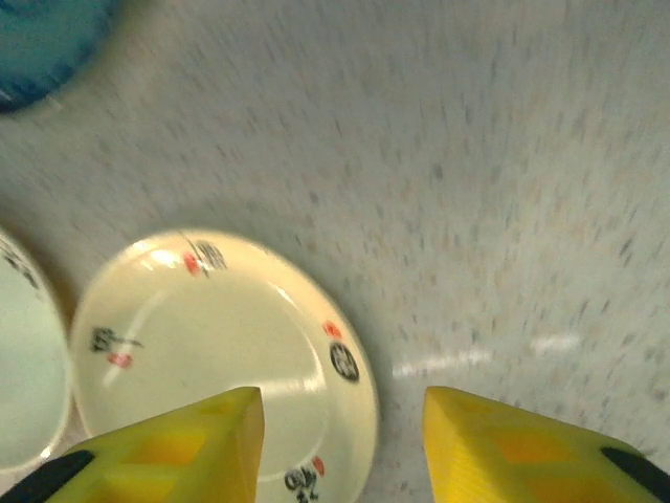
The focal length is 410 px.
more distant: the point at [483, 232] or the point at [342, 397]: The point at [342, 397]
range to the point at [487, 302]: 16 cm
the point at [594, 437] camera range: 7 cm
est. distance the point at [594, 180] to the point at [168, 235]: 17 cm
direct distance the point at [601, 226]–the point at [483, 232]: 4 cm
depth reading for the point at [601, 226]: 14 cm
dist the point at [594, 437] to the point at [487, 302]: 10 cm
